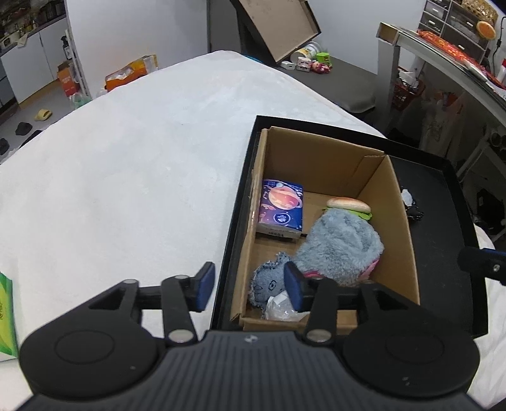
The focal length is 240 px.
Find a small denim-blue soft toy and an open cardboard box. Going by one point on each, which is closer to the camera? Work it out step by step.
Small denim-blue soft toy: pixel (269, 281), depth ≈ 21.0 cm
Open cardboard box: pixel (322, 157), depth ≈ 27.1 cm
Comparison: 21.0 < 27.1
Answer: small denim-blue soft toy
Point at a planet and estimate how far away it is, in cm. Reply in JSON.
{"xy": [282, 205], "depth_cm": 27.3}
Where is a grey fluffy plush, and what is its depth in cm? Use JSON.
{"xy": [342, 247], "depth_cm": 20.4}
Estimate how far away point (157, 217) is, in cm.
29.8
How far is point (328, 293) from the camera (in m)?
0.09
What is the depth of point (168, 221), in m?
0.29
